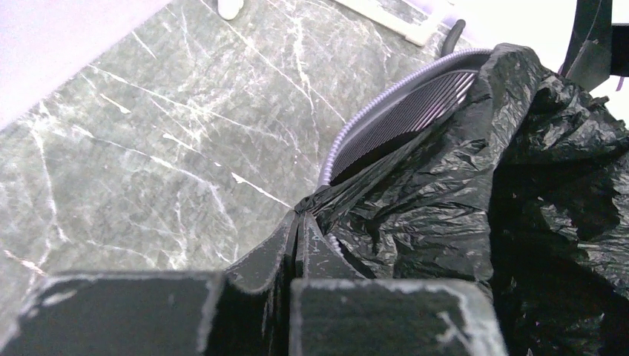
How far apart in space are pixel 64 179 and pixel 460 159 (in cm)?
46.5

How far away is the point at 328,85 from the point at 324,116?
0.231 feet

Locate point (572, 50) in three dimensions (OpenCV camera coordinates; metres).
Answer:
(0.237, -0.118, 0.290)

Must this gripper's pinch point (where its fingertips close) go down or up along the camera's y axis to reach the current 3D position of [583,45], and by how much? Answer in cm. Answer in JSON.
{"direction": "up", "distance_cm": 13.8}

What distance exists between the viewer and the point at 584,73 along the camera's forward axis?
293mm

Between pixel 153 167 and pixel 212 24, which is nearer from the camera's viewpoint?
pixel 153 167

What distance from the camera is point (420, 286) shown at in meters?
0.034

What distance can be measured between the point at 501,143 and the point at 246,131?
0.403m

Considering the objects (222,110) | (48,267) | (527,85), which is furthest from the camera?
(222,110)

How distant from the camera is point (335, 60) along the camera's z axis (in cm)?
61.7

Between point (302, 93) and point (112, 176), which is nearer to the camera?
point (112, 176)

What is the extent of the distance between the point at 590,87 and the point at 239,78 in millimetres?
464

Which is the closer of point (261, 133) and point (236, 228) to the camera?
point (236, 228)

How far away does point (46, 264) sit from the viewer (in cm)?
36.5

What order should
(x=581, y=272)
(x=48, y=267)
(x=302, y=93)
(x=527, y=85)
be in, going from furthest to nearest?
(x=302, y=93), (x=48, y=267), (x=581, y=272), (x=527, y=85)

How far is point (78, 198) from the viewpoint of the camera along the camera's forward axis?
0.401m

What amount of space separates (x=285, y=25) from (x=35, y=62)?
1.309ft

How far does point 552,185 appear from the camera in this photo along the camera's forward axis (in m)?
0.262

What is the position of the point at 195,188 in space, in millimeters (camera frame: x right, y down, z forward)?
(-165, 12, 446)

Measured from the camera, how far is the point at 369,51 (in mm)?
653

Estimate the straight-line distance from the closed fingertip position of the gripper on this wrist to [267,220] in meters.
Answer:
0.314

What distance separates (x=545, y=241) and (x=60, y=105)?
595mm

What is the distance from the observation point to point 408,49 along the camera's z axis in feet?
2.256

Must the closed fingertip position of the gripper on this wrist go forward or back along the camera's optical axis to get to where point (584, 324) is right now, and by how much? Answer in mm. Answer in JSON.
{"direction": "forward", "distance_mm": 92}

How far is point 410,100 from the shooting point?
227 mm

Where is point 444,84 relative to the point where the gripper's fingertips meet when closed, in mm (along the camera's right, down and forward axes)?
(105, -90, 91)

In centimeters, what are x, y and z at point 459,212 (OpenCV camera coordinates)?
(6.6, 1.5, 14.4)
